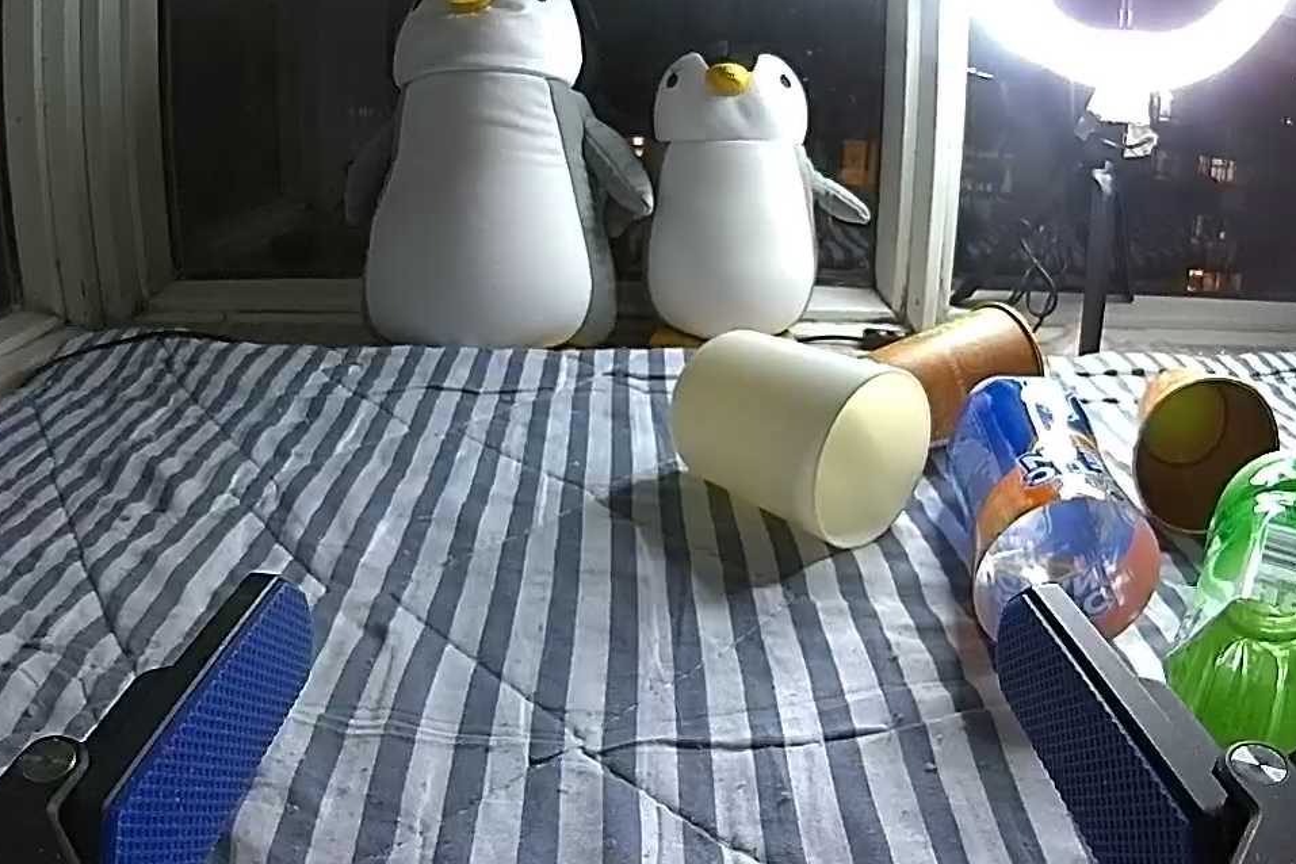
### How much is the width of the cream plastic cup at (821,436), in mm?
70 millimetres

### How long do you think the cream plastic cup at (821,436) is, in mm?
112 millimetres

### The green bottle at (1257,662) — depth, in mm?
182 millimetres

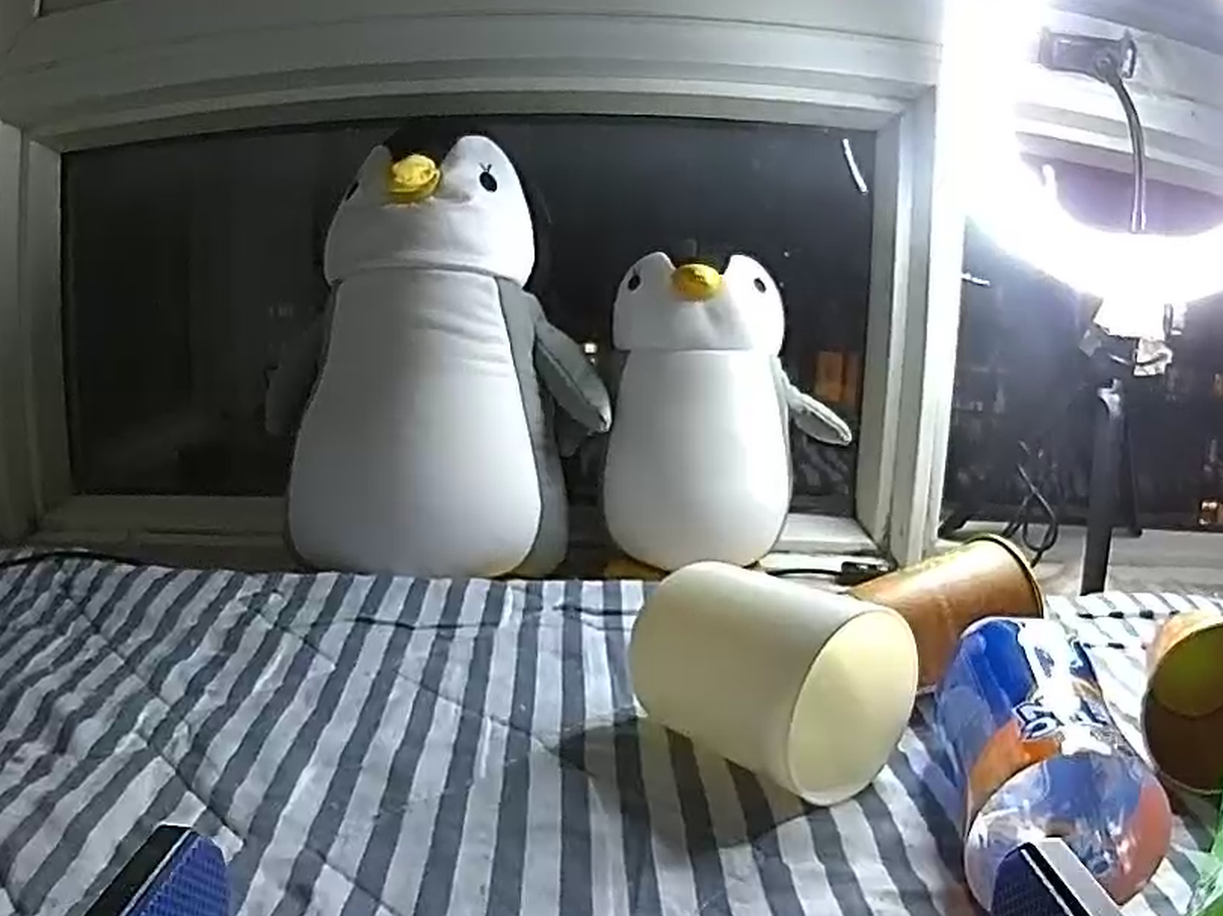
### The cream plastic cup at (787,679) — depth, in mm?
309 millimetres

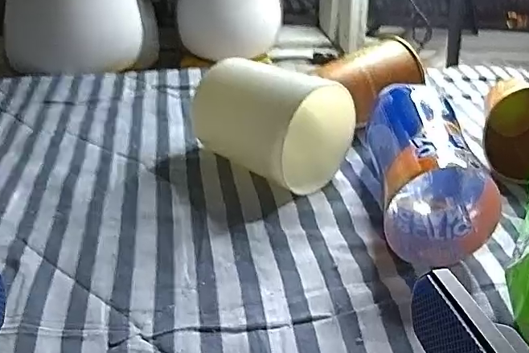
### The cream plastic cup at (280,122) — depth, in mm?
291 millimetres

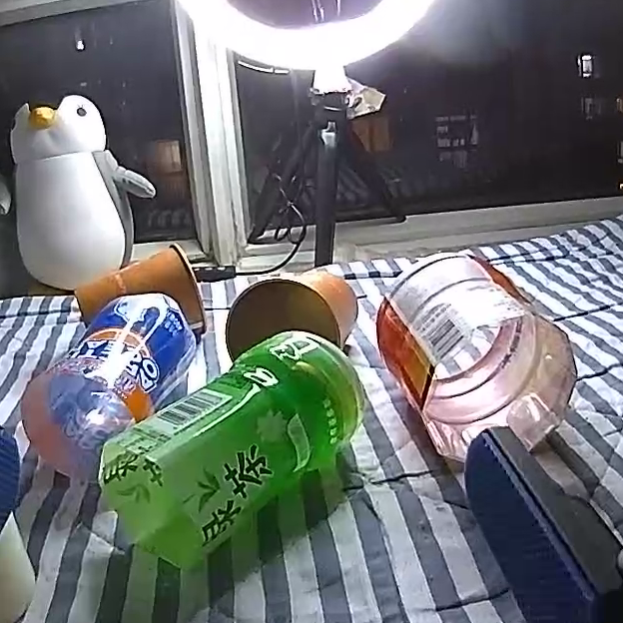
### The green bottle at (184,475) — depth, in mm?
221 millimetres

